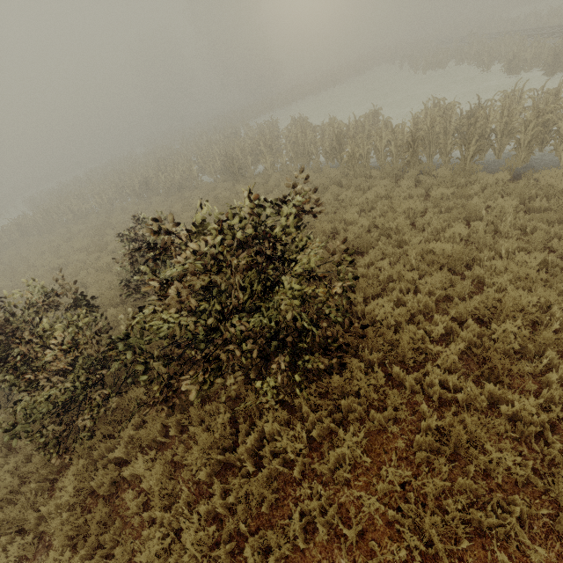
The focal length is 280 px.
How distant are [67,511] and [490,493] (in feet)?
21.7

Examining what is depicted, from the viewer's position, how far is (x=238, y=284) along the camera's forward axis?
3445 millimetres

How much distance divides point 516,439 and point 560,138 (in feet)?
32.4

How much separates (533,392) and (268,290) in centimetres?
436

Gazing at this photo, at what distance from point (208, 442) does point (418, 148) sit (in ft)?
35.8

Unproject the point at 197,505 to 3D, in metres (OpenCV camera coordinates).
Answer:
(-1.34, 3.57, 4.49)

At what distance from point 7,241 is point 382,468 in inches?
1170

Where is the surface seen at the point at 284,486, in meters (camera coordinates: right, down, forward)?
(0.05, 3.16, 4.32)

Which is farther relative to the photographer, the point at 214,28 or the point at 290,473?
the point at 214,28

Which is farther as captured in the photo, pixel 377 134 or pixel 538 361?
pixel 377 134

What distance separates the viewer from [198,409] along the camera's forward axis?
5480 millimetres

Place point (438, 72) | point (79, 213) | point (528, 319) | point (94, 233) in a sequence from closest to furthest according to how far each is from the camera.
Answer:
point (528, 319) → point (94, 233) → point (79, 213) → point (438, 72)

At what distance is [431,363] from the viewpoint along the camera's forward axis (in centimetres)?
502

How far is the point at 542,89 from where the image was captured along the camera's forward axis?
10383mm

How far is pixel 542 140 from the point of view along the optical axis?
9508 millimetres

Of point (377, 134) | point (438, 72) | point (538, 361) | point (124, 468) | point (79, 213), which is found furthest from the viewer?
point (438, 72)

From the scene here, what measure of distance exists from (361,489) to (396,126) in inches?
527

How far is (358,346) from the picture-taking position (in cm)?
574

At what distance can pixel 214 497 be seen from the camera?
162 inches

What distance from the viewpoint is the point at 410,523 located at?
342 cm
